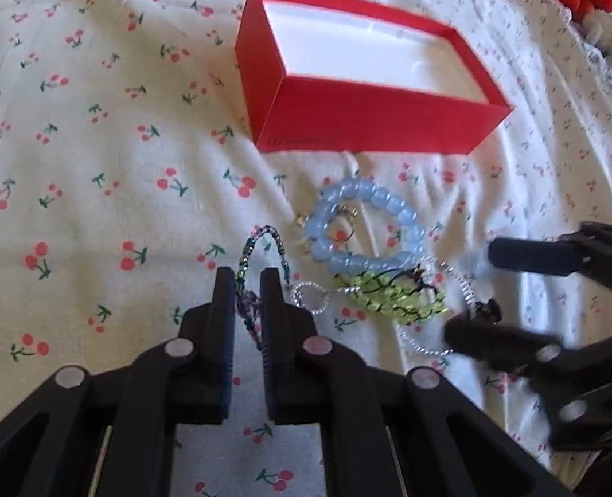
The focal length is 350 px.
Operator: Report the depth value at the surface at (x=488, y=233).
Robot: 22.6 cm.
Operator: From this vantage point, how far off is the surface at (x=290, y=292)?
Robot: 17.2 cm.
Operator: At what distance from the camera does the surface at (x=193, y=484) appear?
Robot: 12.3 cm.
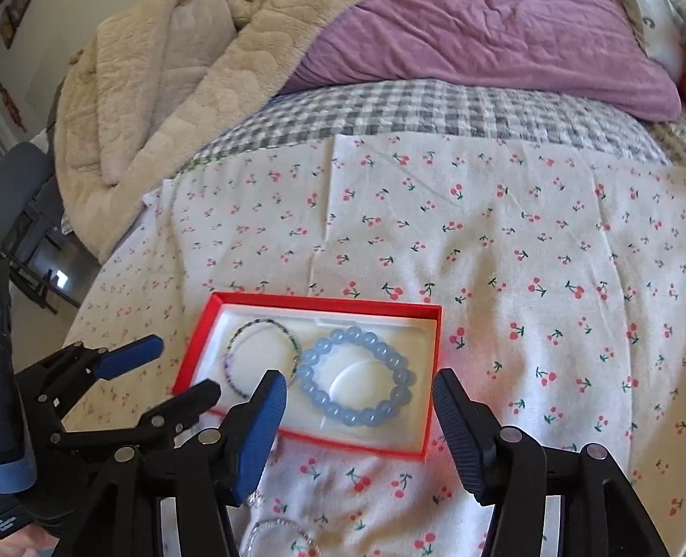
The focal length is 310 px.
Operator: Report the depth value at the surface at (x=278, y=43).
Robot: 44.5 cm.
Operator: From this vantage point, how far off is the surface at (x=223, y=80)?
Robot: 49.3 cm.
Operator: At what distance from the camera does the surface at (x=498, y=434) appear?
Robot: 6.4 cm.
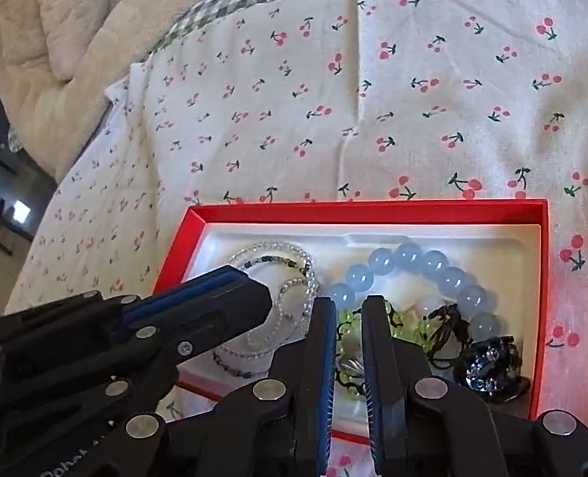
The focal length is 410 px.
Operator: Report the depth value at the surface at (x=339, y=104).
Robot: 27.6 cm.
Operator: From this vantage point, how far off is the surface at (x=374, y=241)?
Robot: 17.4 cm.
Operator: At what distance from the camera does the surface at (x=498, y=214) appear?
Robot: 14.0 cm.
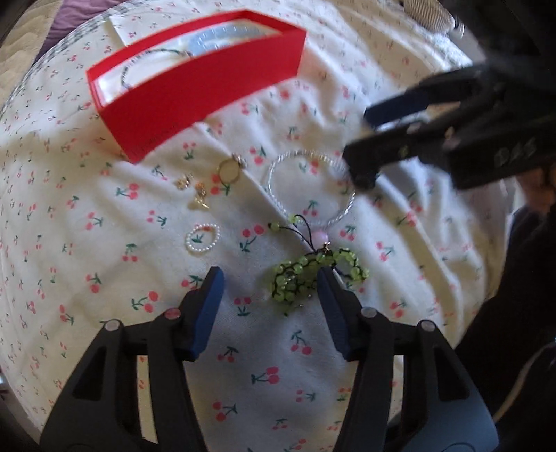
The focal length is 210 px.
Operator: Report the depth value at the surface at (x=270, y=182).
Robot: 14.2 cm.
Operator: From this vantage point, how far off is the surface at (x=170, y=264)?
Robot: 11.6 cm.
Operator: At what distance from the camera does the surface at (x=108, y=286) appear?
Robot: 10.3 cm.
